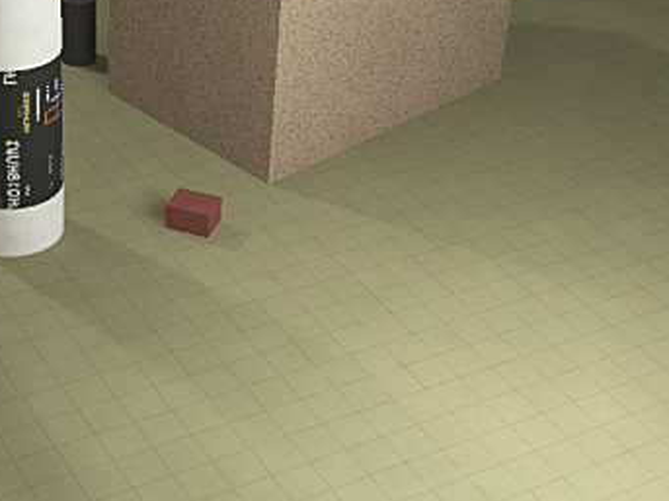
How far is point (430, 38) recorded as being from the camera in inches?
49.10

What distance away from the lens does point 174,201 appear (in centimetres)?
109.5

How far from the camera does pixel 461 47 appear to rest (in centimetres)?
129.0

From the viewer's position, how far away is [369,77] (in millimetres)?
1207

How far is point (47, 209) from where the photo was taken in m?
1.051

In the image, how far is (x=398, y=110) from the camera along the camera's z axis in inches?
49.61

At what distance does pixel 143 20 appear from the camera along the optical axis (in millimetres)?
1205

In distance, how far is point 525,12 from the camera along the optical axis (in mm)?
1491

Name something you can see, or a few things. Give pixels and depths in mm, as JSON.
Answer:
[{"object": "block", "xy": [194, 211], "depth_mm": 1088}, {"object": "bottle", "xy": [6, 67], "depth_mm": 972}, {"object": "cylinder", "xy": [78, 28], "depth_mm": 1291}]
